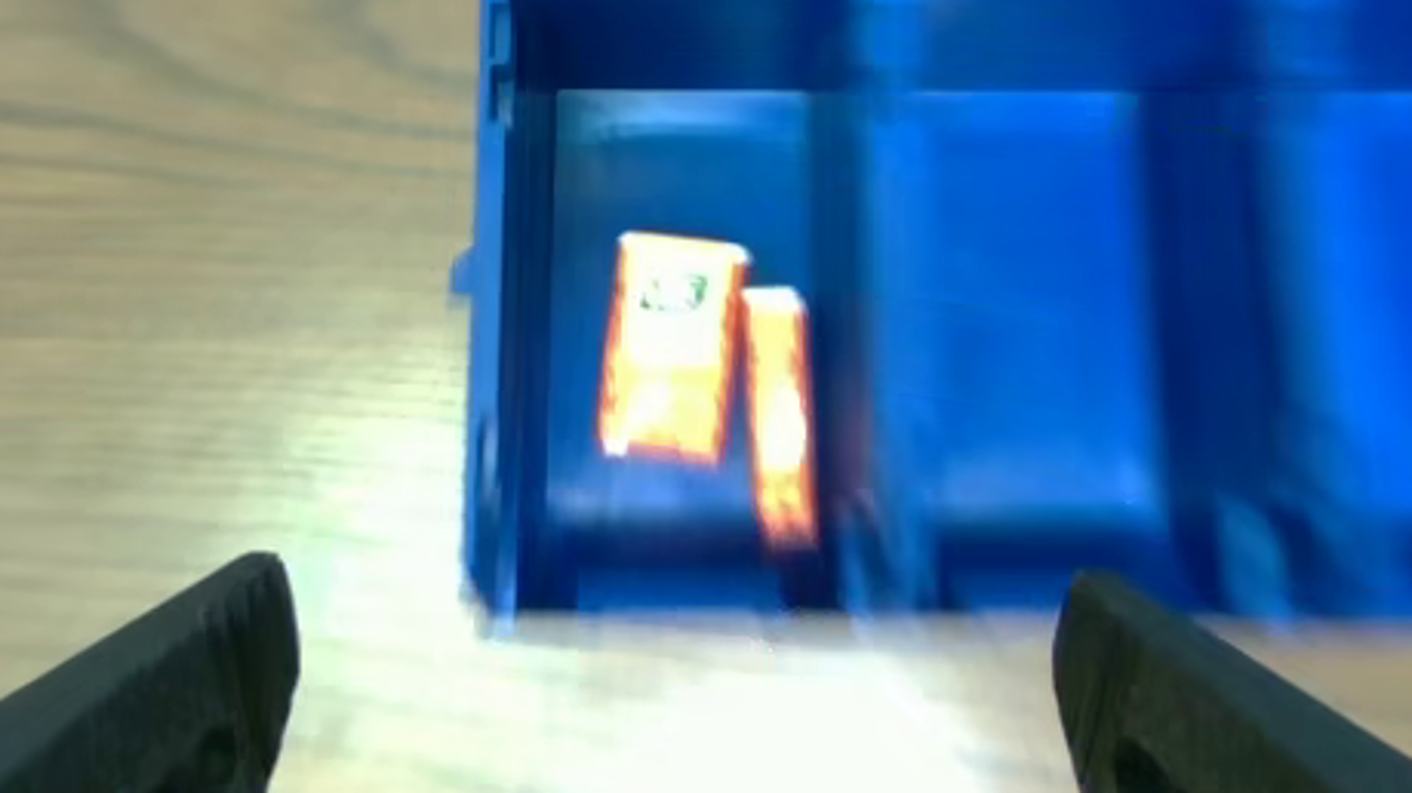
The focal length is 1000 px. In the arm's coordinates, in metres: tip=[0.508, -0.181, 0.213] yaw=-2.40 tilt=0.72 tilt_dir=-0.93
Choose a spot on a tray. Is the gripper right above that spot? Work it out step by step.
Tray: pixel (1358, 318)
Where the gripper would land: (639, 546)
Offset right in the image ≈ 0.216 m
Offset up in the image ≈ 0.073 m
Image right, in the arm's axes = (cos(yaw), sin(yaw)) = (cos(-2.40), sin(-2.40)) = (-0.737, -0.675)
Image up, in the arm's axes = (-sin(yaw), cos(yaw)) = (0.675, -0.737)
Move = offset right × image right + offset up × image up = 0.216 × (-0.737, -0.675) + 0.073 × (0.675, -0.737) = (-0.110, -0.200) m
New position = tip + move = (0.508, -0.181) + (-0.110, -0.200) = (0.398, -0.381) m
Length of the move = √((-0.110)² + (-0.200)²) = 0.228 m
Lined up (within 0.02 m)? 0.228 ≥ 0.02, so no
